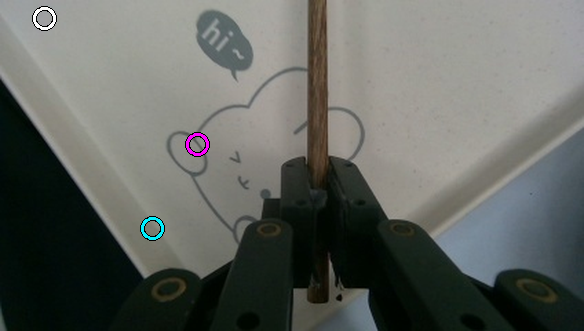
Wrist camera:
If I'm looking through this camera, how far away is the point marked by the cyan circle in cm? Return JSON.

{"answer_cm": 13.4}

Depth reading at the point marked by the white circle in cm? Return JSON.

{"answer_cm": 14.2}

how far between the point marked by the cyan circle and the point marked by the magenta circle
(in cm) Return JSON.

{"answer_cm": 4.3}

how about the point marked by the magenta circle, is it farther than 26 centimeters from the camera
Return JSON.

{"answer": false}

